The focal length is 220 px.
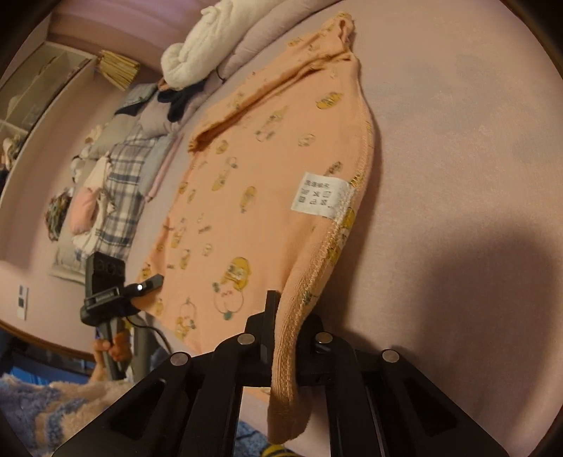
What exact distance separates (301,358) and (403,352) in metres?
0.039

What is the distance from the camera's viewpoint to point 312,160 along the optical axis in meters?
0.127

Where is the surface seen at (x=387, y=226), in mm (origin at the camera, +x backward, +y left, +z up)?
(-84, -45, 7)

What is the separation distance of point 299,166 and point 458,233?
102 mm

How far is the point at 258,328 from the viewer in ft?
0.281

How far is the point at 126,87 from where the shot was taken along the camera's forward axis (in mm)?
991

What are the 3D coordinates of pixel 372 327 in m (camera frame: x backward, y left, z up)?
(-0.076, -0.036, -0.034)

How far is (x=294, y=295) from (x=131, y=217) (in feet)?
2.890

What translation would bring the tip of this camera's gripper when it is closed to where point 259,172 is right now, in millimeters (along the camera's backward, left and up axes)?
(-38, 18, 92)

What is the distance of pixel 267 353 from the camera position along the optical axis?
0.238ft

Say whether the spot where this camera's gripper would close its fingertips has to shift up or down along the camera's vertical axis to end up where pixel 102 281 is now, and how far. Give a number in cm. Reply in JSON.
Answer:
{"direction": "down", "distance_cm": 2.7}

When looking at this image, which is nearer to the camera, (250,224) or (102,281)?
(250,224)

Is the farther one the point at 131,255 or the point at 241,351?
the point at 131,255

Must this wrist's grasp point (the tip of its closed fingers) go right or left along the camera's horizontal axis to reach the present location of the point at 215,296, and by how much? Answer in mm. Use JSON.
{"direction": "left", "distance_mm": 49}

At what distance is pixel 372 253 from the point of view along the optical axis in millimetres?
87

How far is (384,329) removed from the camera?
0.238ft

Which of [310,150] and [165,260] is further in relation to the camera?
[165,260]

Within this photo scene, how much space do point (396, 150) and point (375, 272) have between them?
62 mm

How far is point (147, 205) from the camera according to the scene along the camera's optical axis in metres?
0.671

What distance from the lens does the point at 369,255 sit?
0.087m

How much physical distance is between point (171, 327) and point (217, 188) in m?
0.153

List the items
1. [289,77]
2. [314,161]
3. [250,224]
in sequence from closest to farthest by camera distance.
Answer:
1. [314,161]
2. [250,224]
3. [289,77]

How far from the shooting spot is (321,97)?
0.479 ft

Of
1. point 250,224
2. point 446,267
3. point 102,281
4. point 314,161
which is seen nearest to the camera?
point 446,267

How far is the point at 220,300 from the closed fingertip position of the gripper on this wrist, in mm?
48

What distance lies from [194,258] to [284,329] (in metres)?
0.151

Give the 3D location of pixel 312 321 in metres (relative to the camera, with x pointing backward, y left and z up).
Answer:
(-0.090, -0.014, -0.034)
